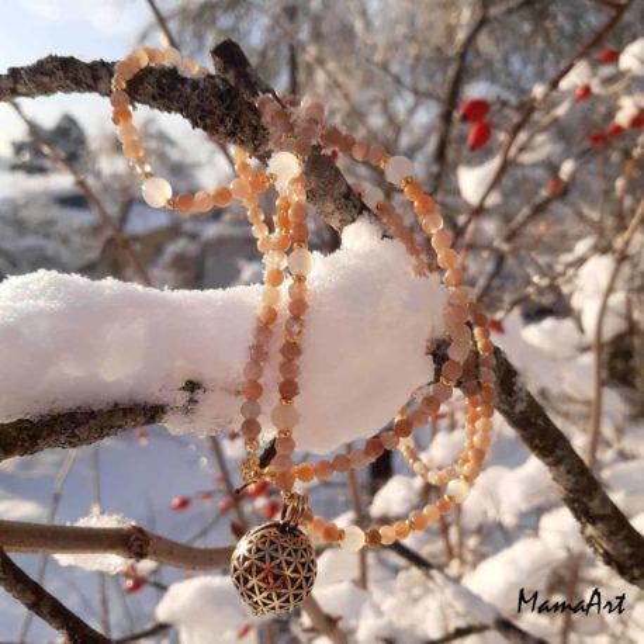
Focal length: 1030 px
> Give the depth of the beaded necklace @ (288, 259) relative to the camera.
21.4 cm.
> Camera distance of the small white bead @ (284, 169)?
21.5 cm.
> distance from camera to the harmony ball pendant @ (276, 563)?
22.2 cm.
> The beaded necklace @ (288, 259) and the small white bead @ (284, 169): distance?
1.9 cm.
> Is the spot at (477, 397) in front of the spot at (72, 402), as seen from the camera?
No.
> How far is the harmony ball pendant @ (276, 563) away from the spot at (210, 367)?
4.9 cm.
> So how far away from us is the spot at (210, 367) in this picture?
20.2 cm.
